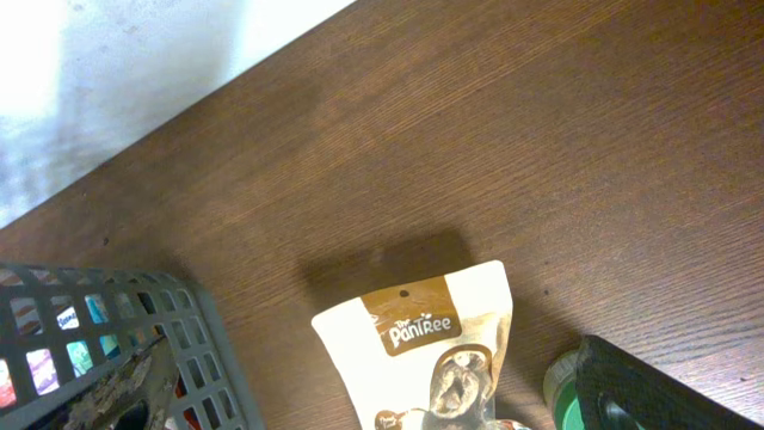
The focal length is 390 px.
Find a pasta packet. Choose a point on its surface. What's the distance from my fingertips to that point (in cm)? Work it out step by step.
Where the fingertips would meet: at (377, 356), depth: about 9.5 cm
Pasta packet: at (414, 338), depth: about 32.5 cm
Forward = object depth - fingertip depth = 32.5 - 9.5 = 23.0 cm
Right of the fingertips: about 3.1 cm
Down from the fingertips: about 7.0 cm
Distance = sqrt(forward^2 + right^2 + down^2) = sqrt(23.0^2 + 3.1^2 + 7.0^2) = 24.2 cm
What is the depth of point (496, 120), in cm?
34.8
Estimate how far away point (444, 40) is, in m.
0.37
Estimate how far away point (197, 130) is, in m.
0.43
